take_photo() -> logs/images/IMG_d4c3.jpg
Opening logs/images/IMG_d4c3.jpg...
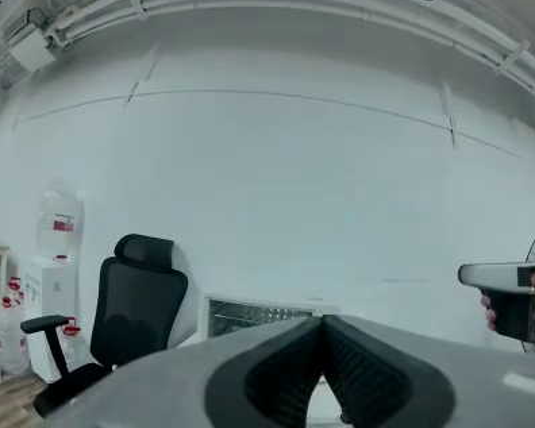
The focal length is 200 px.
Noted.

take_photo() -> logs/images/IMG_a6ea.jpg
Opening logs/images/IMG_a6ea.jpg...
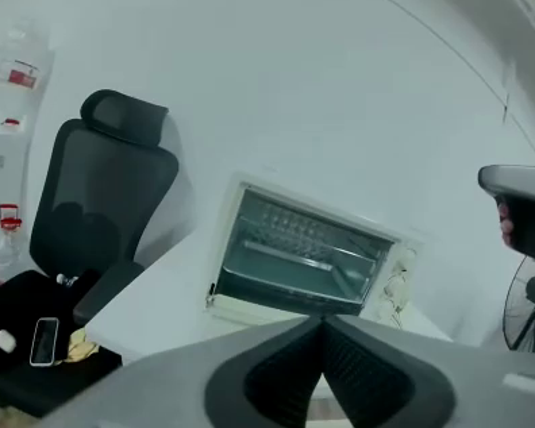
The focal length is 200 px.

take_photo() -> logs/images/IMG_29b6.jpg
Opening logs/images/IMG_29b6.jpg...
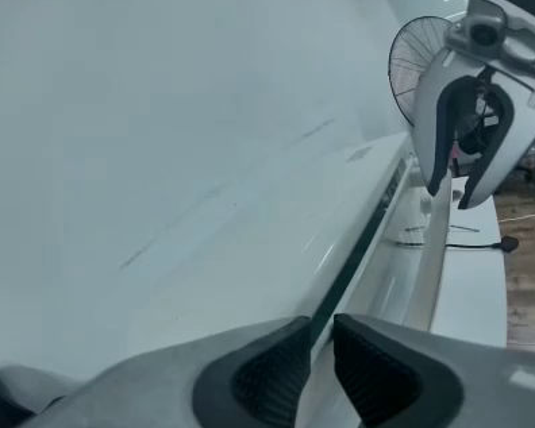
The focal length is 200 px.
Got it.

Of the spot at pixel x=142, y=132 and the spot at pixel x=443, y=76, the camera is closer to the spot at pixel x=443, y=76.
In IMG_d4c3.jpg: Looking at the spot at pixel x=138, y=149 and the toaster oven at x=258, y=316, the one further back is the spot at pixel x=138, y=149.
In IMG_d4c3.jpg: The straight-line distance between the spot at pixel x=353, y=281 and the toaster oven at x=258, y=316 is 586 millimeters.
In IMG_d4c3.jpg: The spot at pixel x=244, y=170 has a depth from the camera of 1181 millimeters.
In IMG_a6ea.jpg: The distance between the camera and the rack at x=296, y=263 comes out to 573 millimeters.
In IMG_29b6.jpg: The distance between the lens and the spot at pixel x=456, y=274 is 265 millimeters.
